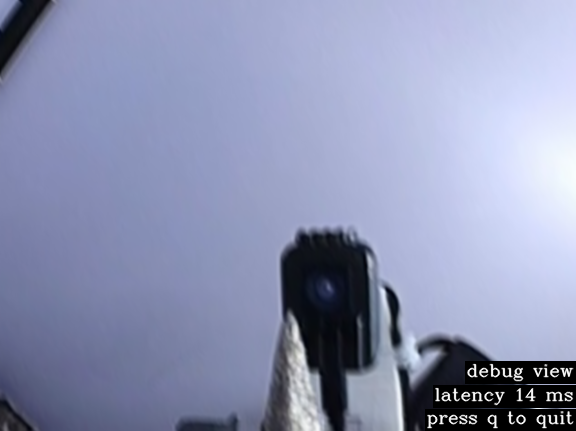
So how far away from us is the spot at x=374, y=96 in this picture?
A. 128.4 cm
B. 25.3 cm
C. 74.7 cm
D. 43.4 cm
C
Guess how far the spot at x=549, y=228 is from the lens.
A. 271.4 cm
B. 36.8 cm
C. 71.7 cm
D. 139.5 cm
C
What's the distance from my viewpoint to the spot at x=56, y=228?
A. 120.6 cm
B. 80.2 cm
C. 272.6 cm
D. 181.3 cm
B
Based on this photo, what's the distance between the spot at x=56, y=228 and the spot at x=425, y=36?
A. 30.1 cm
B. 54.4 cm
B
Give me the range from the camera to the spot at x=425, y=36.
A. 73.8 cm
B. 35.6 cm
A
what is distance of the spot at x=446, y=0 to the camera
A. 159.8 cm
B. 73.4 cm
B
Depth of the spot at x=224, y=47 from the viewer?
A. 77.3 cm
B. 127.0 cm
A
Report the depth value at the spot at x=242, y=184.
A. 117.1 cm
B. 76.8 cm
B
